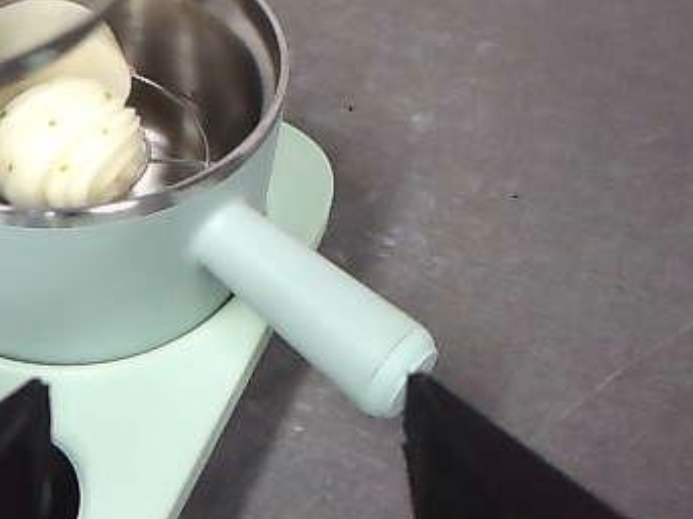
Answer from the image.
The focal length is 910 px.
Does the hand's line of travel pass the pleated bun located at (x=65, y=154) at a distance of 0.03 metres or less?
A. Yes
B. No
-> B.
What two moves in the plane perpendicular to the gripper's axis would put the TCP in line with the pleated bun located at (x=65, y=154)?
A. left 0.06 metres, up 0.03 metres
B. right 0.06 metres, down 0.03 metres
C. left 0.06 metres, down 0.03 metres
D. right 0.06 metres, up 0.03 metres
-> C.
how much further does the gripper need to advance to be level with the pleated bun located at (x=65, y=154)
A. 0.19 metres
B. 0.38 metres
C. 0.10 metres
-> A.
